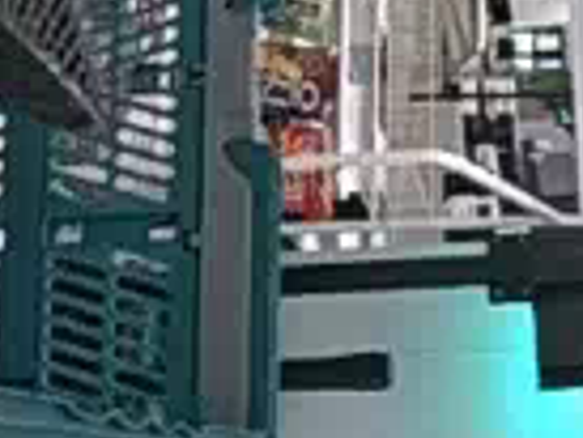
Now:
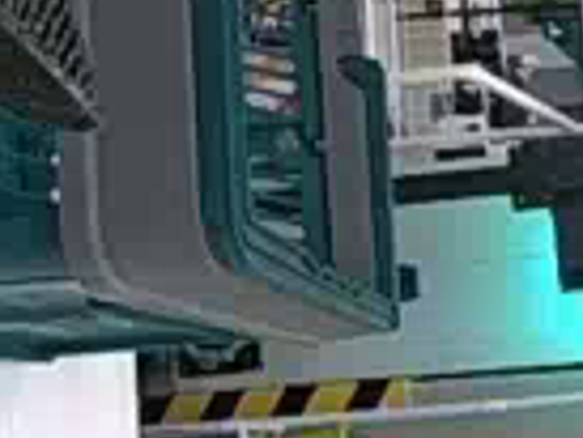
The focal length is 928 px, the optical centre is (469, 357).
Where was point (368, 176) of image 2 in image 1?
[249, 274]
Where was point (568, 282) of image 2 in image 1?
[545, 380]
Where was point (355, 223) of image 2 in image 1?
[231, 326]
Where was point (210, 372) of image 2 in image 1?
out of view
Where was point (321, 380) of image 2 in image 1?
out of view
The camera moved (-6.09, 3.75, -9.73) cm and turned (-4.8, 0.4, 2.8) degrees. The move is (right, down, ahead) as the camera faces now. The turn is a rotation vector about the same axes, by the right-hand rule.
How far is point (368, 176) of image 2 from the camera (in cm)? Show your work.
Match in image 1: (249, 274)
Lens distortion: small
Corrected for the turn = (249, 274) rotated by (4.8, -0.4, -2.8) degrees = (234, 206)
Parallax in x = 234 - 368 = -134 px
Pixels from centre = 234 - 469 = -235 px
Depth = (focal length × move right - pixels from centre × move ahead) / parallax = (928 × (-6.09) - (-235) × (-9.73)) / (-134) = (-5651.52 - 2286.55) / (-134) = -7938.07 / (-134) = 59.2 cm
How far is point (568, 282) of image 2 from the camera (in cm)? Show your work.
Match in image 1: (545, 380)
Lens distortion: small
Corrected for the turn = (545, 380) rotated by (4.8, -0.4, -2.8) degrees = (538, 299)
Parallax in x = 538 - 568 = -30 px
Pixels from centre = 538 - 469 = 69 px
Depth = (focal length × move right - pixels from centre × move ahead) / parallax = (928 × (-6.09) - 69 × (-9.73)) / (-30) = (-5651.52 - (-671.37)) / (-30) = -4980.15 / (-30) = 166.0 cm
